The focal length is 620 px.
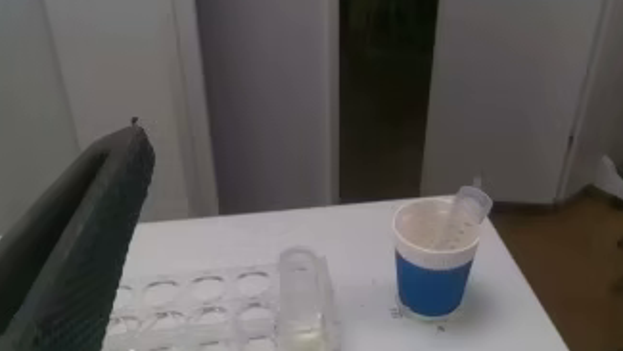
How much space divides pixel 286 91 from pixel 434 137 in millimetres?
575

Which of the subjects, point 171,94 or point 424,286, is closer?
point 424,286

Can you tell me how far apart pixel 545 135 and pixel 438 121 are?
0.293 m

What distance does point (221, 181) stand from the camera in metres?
1.591

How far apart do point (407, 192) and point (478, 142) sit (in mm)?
348

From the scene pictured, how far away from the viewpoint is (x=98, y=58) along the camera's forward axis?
120.9 cm

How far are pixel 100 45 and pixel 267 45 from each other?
0.319m

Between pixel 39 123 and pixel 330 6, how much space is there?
698 millimetres

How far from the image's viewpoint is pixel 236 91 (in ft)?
4.588

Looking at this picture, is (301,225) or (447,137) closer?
(301,225)

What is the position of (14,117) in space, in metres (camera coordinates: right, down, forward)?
(-0.640, -0.124, 1.367)

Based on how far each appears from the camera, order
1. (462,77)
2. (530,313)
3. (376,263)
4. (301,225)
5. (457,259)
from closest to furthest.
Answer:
1. (457,259)
2. (530,313)
3. (376,263)
4. (301,225)
5. (462,77)

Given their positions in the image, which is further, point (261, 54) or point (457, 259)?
point (261, 54)

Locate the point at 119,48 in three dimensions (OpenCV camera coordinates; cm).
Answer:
(-34.6, -22.9, 114.4)

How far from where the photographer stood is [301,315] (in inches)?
18.43

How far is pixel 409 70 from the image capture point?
107.31 inches

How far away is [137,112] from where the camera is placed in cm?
120.3

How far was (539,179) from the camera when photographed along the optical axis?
5.702 feet

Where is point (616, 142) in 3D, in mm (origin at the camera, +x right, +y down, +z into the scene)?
(927, -99, 1848)

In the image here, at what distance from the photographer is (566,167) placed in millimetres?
1707

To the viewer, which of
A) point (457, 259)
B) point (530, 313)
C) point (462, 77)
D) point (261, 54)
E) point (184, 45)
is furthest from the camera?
point (462, 77)

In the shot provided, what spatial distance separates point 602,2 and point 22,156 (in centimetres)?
138.8

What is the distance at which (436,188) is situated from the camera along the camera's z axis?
1.810 m
